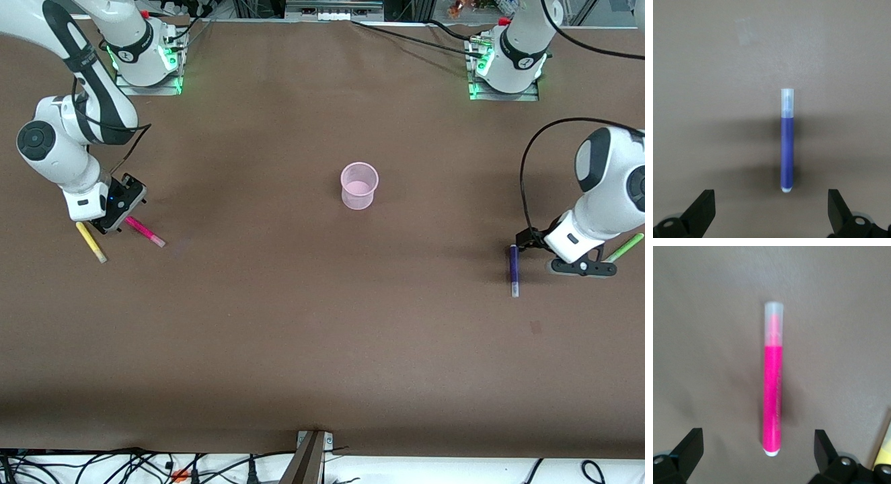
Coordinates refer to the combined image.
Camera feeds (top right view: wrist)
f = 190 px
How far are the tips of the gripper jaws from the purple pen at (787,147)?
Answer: 8.4 cm.
